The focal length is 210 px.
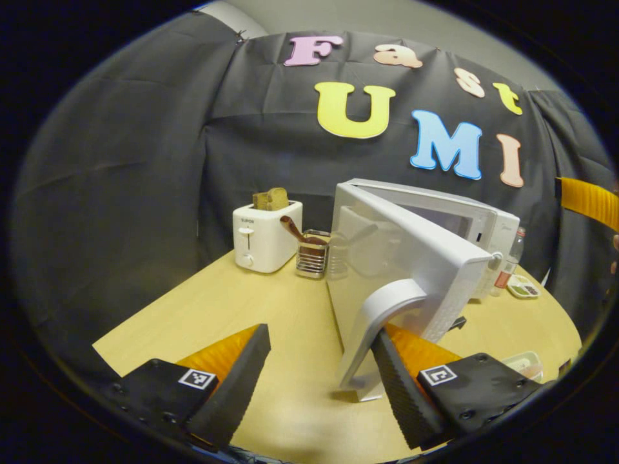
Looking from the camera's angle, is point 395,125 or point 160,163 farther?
point 395,125

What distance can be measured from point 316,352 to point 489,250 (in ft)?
1.455

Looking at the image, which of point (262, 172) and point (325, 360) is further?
point (262, 172)

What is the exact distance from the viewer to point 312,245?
512mm

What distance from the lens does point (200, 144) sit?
0.773 m

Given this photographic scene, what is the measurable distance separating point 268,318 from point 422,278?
12.99 inches

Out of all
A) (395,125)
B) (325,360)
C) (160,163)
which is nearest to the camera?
(325,360)

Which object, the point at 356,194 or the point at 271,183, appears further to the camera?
the point at 271,183

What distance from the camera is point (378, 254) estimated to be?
18.8cm

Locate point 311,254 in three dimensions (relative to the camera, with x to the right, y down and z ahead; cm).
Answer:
(0.4, 6.4, 52.1)

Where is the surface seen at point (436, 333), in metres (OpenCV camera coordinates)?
(0.086, 0.079, 0.105)

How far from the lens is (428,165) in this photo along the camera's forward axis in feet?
2.422

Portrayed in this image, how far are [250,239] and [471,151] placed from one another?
100.1 centimetres

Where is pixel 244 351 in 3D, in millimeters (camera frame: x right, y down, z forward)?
(-38, 78, 96)

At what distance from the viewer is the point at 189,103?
60.9cm

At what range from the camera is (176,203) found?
28.50 inches

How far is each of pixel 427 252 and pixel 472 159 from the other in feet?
3.112

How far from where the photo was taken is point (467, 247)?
9.7cm

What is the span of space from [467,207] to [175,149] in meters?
0.990

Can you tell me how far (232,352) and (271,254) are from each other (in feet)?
1.403

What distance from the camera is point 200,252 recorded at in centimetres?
94.2

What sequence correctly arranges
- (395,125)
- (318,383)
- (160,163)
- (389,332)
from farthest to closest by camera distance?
(395,125), (160,163), (318,383), (389,332)

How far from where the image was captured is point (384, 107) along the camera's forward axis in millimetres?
691
